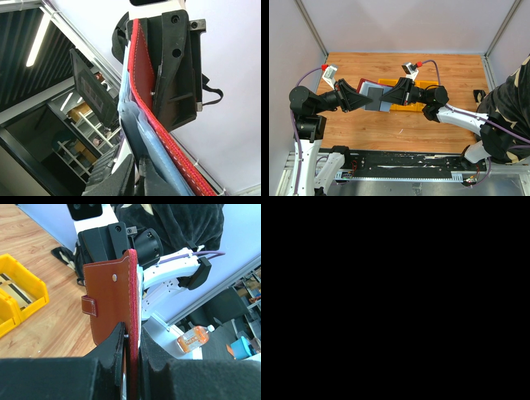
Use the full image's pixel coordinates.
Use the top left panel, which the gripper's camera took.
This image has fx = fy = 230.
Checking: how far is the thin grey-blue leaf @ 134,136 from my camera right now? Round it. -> Estimated at 14cm.
